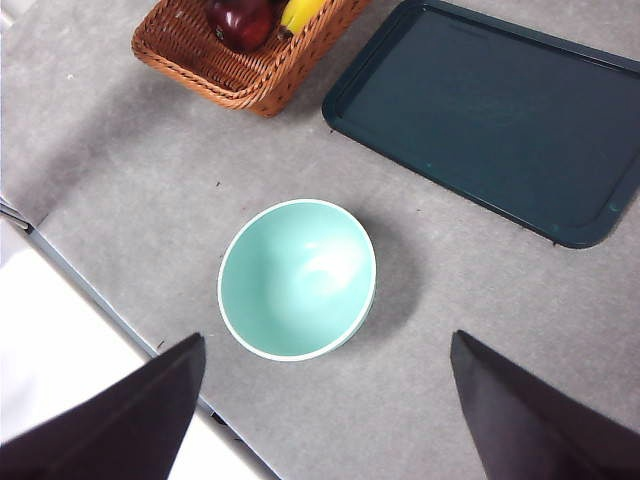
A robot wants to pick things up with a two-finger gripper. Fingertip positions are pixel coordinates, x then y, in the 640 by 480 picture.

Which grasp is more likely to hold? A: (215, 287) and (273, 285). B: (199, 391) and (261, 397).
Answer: A

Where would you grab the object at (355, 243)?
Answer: [[213, 334], [314, 304]]

